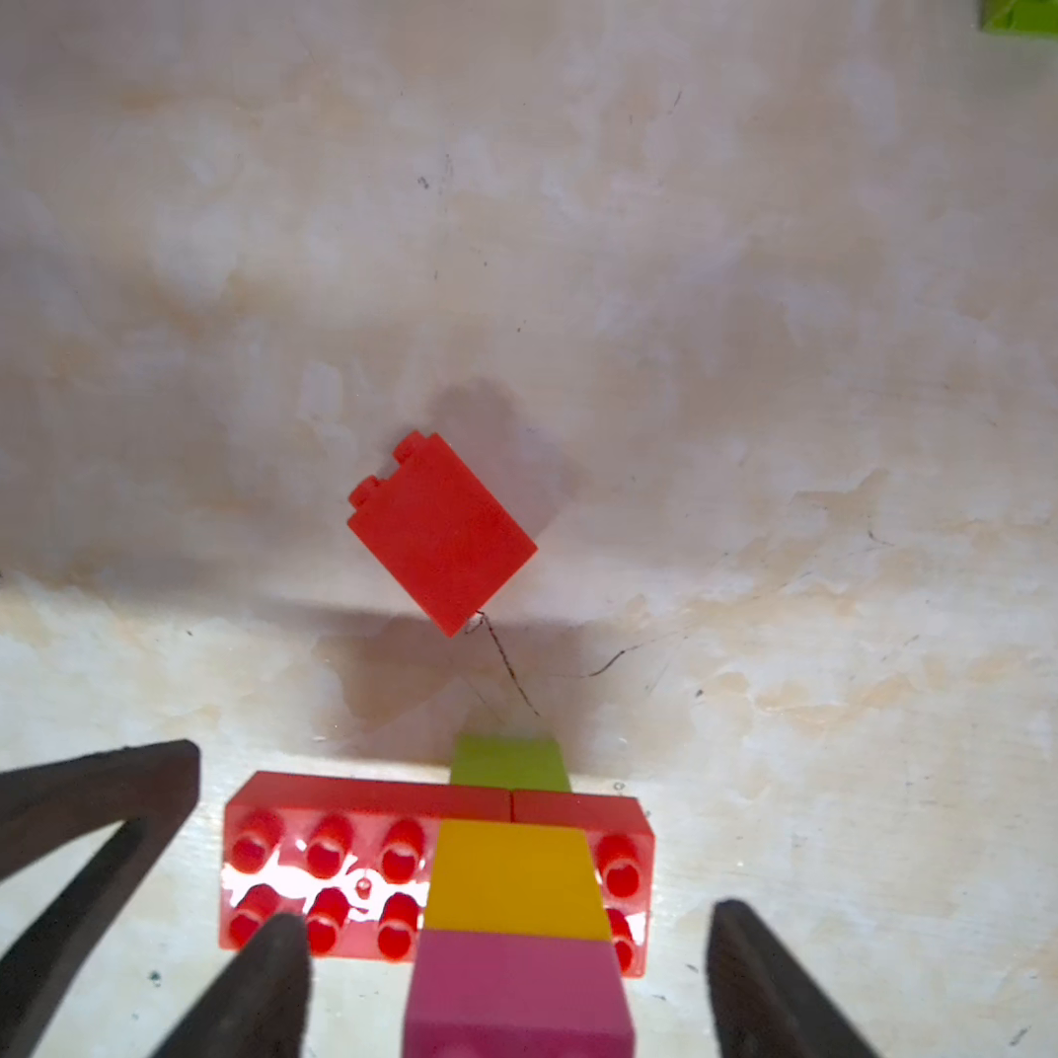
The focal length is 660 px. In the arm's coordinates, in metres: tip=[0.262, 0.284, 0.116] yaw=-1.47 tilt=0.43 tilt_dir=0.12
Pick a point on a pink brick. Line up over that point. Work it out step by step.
Pink brick: at (511, 1017)
Spot straight below the gripper: (512, 855)
Gap right in the picture ~ -0.001 m
Gap up in the picture ~ -0.006 m
Picture right, in the arm's axes = (cos(yaw), sin(yaw)) = (cos(-1.47), sin(-1.47)) = (0.101, -0.995)
Picture up, in the arm's axes = (-sin(yaw), cos(yaw)) = (0.995, 0.101)
Move = gap right * picture right + gap up * picture up = -0.001 * (0.101, -0.995) + (-0.006) * (0.995, 0.101) = (-0.006, 0.000) m
Target = tip + move = (0.262, 0.284) + (-0.006, 0.000) = (0.256, 0.284) m
Distance to move = sqrt((-0.006)**2 + 0.000**2) = 0.006 m
Lined up before the move (within 0.02 m)? 0.006 < 0.02, so yes
